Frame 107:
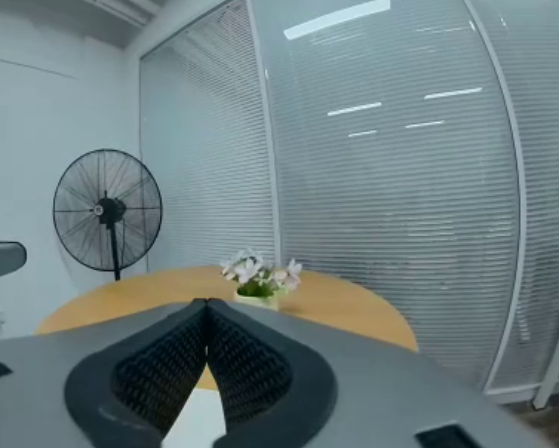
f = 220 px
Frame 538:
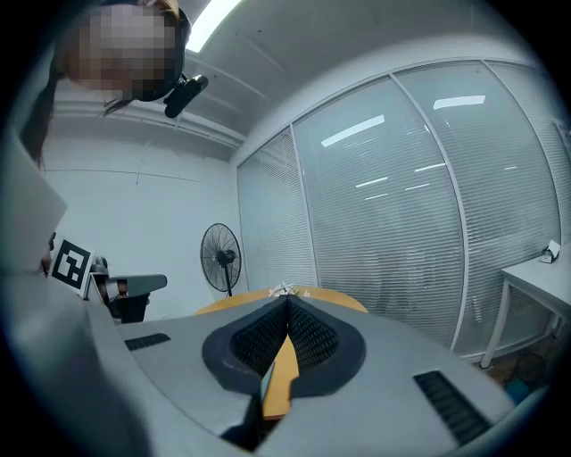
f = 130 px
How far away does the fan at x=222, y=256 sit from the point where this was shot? 142.3 cm or so.
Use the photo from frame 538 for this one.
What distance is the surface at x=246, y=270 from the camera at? It's about 174.8 cm away.
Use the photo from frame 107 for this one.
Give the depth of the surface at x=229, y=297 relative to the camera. 71.0 cm.
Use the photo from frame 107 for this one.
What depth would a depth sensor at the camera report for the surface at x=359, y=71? I'd estimate 90.3 cm.
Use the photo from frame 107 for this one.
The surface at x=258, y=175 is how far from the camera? It's 113.7 cm away.
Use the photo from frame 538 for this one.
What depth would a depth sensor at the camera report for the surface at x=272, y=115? 146.0 cm, roughly.
